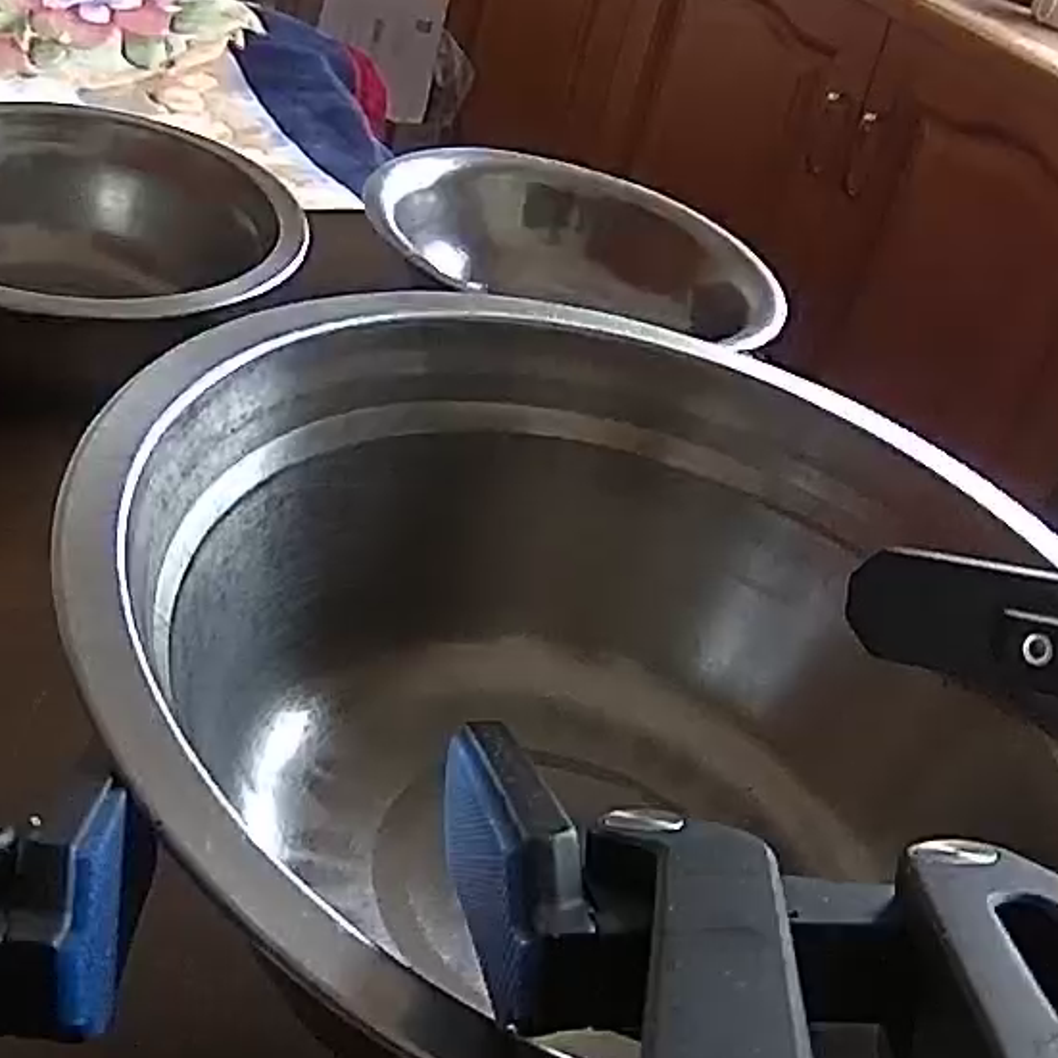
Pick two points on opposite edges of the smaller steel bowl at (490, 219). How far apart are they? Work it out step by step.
Physical span ≈ 13.9 cm
Opposite edges: (366, 195), (781, 284)
Span in pixels = √((781 - 366)² + (284 - 195)²) = 424 px
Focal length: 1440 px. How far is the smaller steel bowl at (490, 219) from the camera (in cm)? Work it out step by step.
Depth = focal length × physical span / span in pixels = 1440 × 13.9 / 424 = 47.2 cm
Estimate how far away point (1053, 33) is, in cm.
134.8
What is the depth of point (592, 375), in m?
0.238
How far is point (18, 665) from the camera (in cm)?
29.2
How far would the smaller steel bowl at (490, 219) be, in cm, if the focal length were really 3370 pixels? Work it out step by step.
Depth = focal length × physical span / span in pixels = 3370 × 13.9 / 424 = 110.5 cm
